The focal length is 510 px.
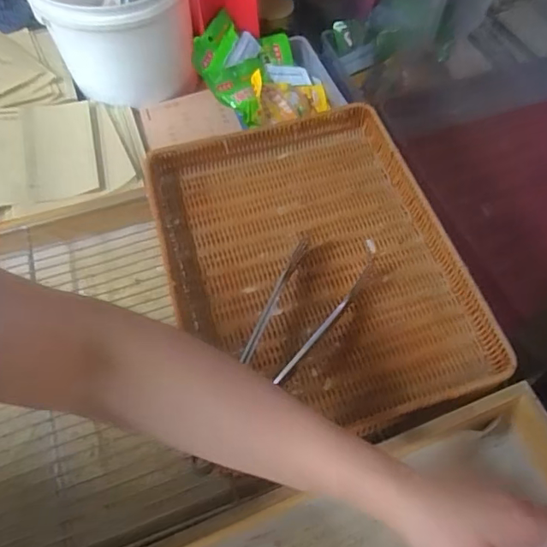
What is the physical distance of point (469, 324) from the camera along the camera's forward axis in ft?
1.782

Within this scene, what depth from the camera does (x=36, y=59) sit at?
0.870 meters

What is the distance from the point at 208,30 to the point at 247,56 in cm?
6.8

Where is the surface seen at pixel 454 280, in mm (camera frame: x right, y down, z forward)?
(212, 8, 573)

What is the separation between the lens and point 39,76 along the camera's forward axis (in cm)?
83.8

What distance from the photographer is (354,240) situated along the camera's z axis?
614mm

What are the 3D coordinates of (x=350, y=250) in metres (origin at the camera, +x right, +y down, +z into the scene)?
(0.095, -0.028, 0.608)

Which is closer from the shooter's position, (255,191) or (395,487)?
(395,487)

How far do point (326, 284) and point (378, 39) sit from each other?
0.484m

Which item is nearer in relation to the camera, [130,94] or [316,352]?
[316,352]

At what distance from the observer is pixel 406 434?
0.466 meters

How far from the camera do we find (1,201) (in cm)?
71.0

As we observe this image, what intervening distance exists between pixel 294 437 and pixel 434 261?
34.1cm

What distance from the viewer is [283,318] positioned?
0.566 m

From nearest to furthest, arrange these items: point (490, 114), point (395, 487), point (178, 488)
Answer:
point (395, 487) < point (178, 488) < point (490, 114)

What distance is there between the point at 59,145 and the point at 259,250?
367 millimetres

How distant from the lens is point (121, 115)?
80.9 centimetres

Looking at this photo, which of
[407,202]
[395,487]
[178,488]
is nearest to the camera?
[395,487]

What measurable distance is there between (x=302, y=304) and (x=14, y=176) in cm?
45.0

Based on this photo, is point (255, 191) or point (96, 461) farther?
point (255, 191)

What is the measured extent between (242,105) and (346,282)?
31.9cm

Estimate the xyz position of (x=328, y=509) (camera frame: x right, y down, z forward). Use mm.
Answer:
(56, 237, 503)

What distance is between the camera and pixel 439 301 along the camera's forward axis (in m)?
0.564
